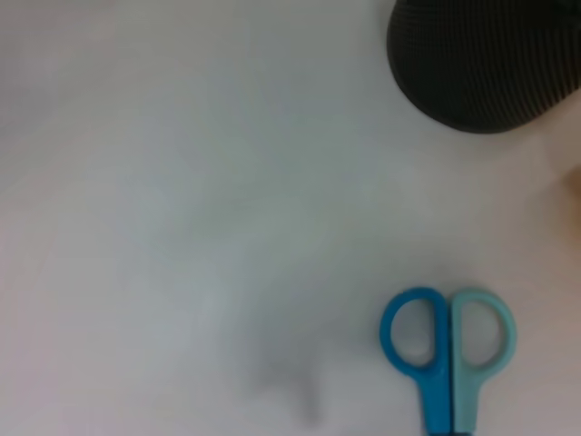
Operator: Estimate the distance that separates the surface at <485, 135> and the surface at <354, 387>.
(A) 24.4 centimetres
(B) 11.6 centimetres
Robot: B
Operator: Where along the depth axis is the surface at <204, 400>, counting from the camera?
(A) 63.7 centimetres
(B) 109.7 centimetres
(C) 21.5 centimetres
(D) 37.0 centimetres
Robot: C
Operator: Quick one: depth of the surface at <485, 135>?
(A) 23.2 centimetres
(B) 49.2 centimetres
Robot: A
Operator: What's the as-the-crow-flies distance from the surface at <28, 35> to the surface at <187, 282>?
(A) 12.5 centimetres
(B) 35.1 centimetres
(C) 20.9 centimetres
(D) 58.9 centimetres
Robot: A
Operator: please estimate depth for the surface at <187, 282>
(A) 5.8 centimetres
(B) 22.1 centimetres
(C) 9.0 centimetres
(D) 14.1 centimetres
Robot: B
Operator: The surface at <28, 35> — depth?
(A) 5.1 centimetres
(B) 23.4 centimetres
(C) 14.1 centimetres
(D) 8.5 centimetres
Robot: B
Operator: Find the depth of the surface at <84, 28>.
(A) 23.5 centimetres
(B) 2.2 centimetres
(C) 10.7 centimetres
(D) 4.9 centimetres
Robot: A
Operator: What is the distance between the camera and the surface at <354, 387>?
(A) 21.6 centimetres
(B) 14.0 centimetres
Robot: A
